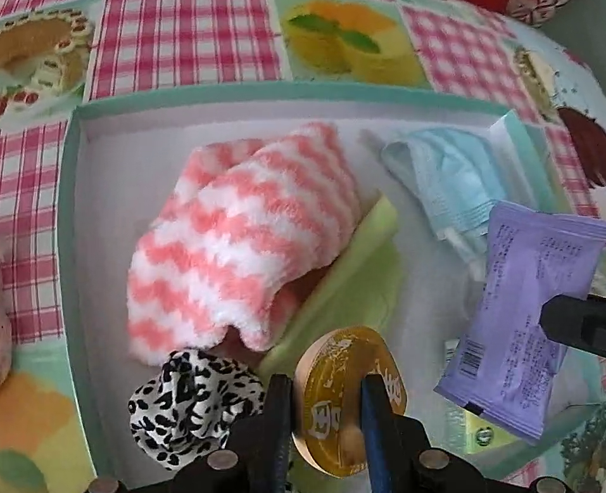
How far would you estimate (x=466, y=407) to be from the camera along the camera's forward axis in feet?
0.502

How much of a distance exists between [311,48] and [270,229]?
183 millimetres

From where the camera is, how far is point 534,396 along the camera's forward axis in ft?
0.425

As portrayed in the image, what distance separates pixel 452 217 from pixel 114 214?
0.182 meters

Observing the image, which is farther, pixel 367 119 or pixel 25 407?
pixel 367 119

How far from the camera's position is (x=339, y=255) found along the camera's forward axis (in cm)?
16.1

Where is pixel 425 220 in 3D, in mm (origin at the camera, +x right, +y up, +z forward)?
(73, 16, 226)

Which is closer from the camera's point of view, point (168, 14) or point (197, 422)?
point (197, 422)

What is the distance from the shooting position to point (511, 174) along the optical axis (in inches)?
10.31

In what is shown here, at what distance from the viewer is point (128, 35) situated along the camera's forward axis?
8.57 inches

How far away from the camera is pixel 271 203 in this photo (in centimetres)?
13.9

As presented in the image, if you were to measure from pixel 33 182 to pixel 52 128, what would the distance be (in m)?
0.034

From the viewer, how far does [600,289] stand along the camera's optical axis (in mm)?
260

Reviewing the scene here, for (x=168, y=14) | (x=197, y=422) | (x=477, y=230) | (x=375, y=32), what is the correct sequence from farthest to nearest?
(x=375, y=32)
(x=168, y=14)
(x=477, y=230)
(x=197, y=422)

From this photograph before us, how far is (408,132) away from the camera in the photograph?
24.5 centimetres

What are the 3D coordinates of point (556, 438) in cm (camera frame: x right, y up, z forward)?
(15.5, -11.4, 17.9)

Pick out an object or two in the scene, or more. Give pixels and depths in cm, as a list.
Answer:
- purple sachet (527, 321): 14.2 cm
- pink-and-white fluffy cloth (236, 239): 13.4 cm
- leopard-print scrunchie (185, 403): 12.9 cm
- green folded cloth (356, 264): 16.0 cm
- round yellow packet (347, 378): 11.8 cm

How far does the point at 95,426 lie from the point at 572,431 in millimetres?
264
